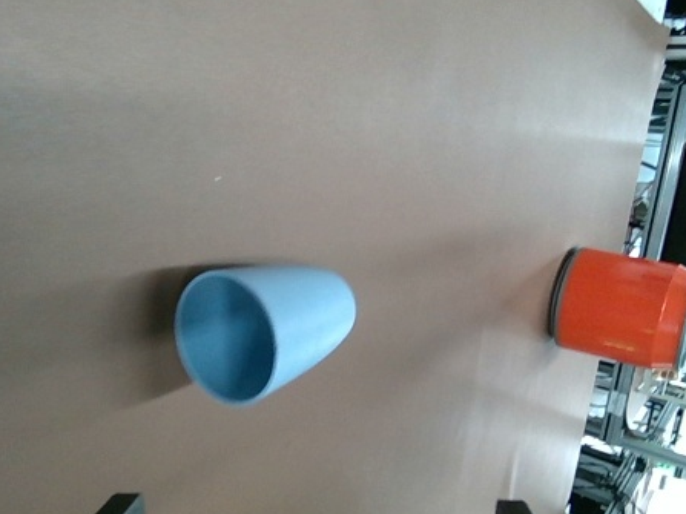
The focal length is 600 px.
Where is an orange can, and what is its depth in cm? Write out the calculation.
Location: (620, 307)
Edges: (608, 358), (632, 258)
Span in the image = sqrt((632 - 608)^2 + (358 - 258)^2) = 103 px
True span ≈ 16.3 cm
Distance from the camera = focal length * true span / span in the image = 600 * 16.3 / 103 = 95.0 cm
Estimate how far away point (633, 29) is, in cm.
103.4
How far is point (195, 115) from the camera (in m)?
0.331
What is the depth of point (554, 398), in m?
1.134
